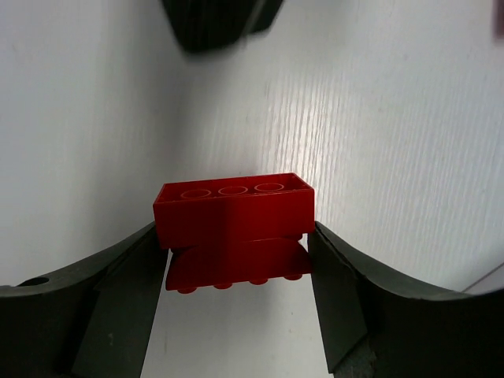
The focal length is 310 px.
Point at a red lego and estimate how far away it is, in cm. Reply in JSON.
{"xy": [231, 230], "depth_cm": 12.4}
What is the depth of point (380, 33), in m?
0.215
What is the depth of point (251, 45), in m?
0.212
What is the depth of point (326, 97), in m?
0.217
